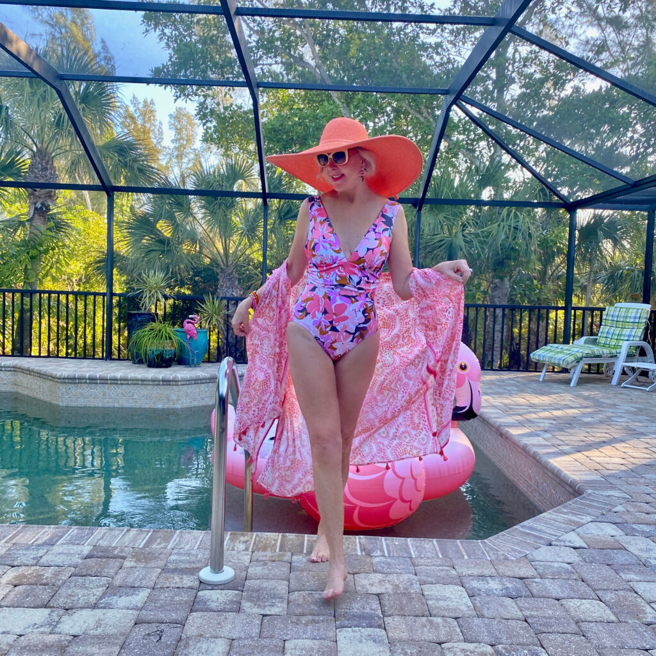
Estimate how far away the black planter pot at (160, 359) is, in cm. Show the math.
Endpoints: (145, 357), (175, 357)
Physical size ≈ 35.3 cm
Size in the image = 175 − 145 = 30 px
Focal length ≈ 630 px
Distance from the camera = focal length × physical size ÷ size in the image = 630 × 35.3 ÷ 30 = 741.3 cm
